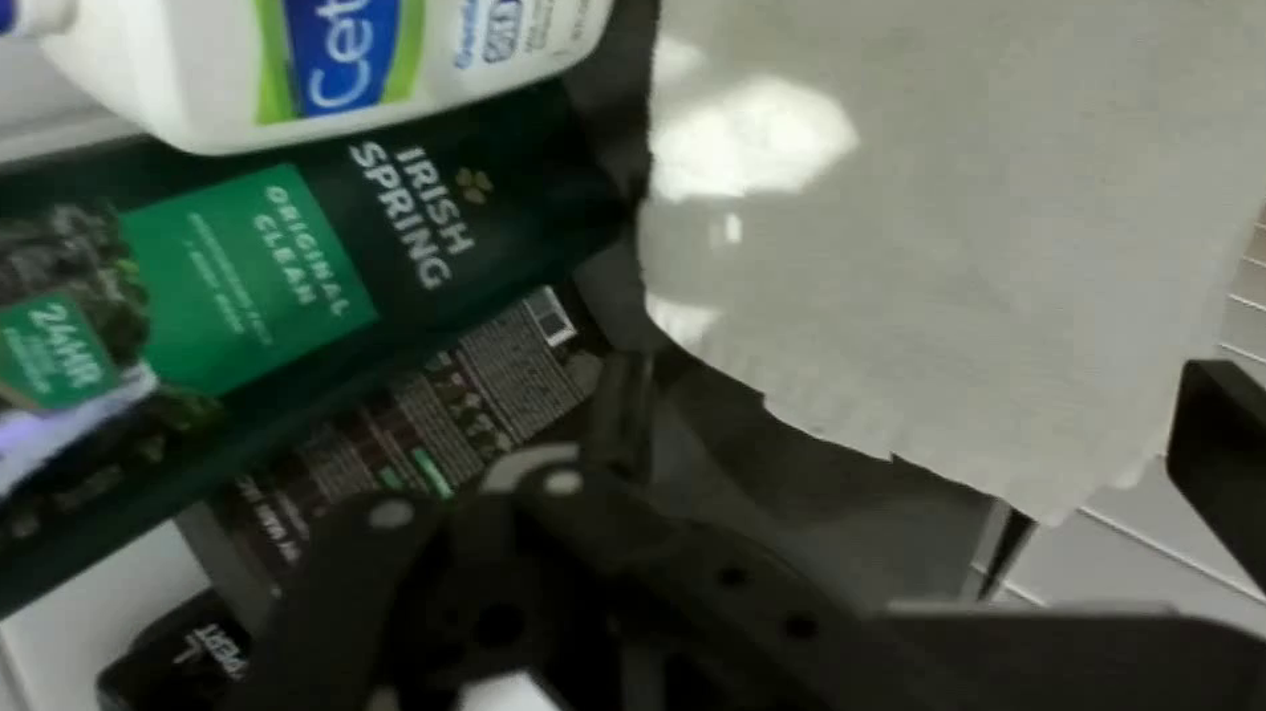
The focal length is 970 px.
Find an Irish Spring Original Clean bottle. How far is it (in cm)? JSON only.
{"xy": [324, 254], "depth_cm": 24.2}
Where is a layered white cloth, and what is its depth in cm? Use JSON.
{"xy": [1011, 147], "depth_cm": 23.3}
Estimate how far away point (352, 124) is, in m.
0.242
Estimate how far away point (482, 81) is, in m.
0.268
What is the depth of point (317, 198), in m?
0.246
